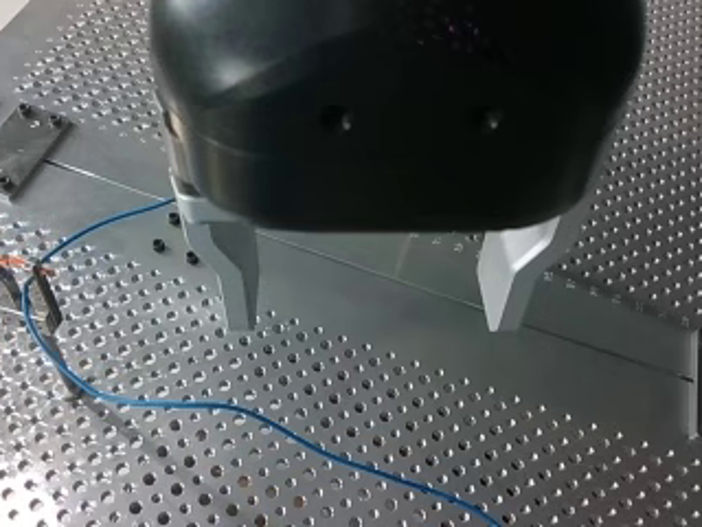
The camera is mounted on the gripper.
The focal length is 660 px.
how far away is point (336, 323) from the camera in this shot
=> 52.9 cm.
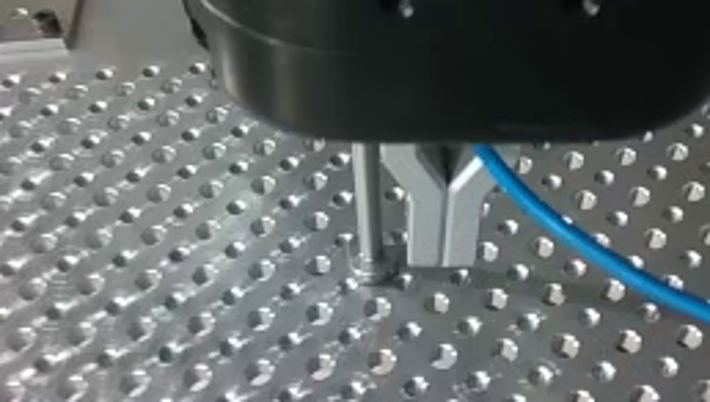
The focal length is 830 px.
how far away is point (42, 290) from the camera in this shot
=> 30.1 cm.
